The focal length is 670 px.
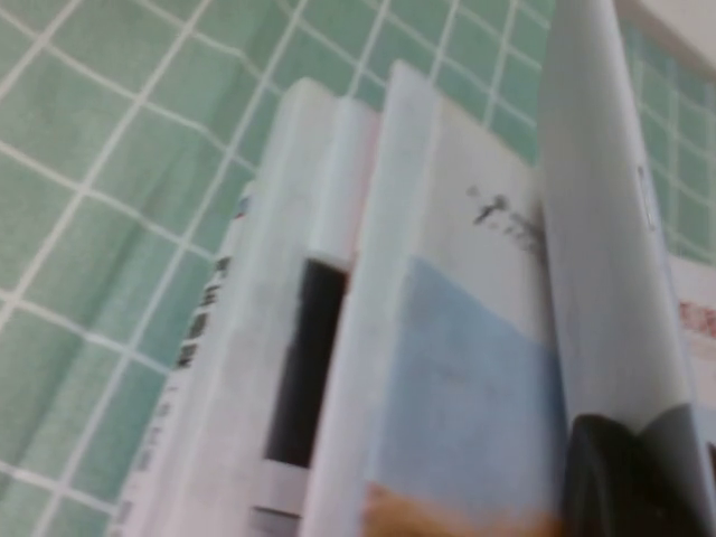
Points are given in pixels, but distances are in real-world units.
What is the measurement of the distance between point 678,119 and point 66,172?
378 mm

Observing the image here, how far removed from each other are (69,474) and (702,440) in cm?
18.5

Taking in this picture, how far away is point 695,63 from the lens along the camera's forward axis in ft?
1.499

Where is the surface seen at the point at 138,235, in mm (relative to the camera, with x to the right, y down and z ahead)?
(-79, -15, 255)

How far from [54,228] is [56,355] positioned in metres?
0.045

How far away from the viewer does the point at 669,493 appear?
8.7 cm

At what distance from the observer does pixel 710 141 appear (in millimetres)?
456

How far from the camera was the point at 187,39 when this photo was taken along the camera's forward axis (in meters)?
0.290

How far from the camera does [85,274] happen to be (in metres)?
0.239

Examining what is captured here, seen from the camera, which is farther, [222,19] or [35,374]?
[222,19]

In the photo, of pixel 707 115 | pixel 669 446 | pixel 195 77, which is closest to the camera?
pixel 669 446

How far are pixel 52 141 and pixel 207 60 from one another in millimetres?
79

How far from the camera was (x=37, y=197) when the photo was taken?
237mm

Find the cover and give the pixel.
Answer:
[470,369]

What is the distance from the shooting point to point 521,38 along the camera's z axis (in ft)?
1.370

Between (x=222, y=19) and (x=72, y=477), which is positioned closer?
(x=72, y=477)

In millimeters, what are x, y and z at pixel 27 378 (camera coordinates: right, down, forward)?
(-102, 33, 216)

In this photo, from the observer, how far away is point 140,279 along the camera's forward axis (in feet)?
0.818
